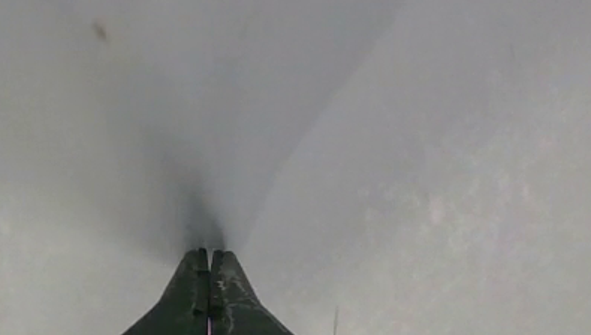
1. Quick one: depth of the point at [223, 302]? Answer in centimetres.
About 10.4 cm from the camera.
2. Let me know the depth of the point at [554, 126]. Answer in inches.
5.5 in from the camera.
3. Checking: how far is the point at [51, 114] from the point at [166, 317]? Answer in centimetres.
4.9 cm
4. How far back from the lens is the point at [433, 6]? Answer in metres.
0.119 m or so.
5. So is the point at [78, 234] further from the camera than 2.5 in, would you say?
yes
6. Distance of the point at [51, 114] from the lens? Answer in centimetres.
It's 12.1 cm away.
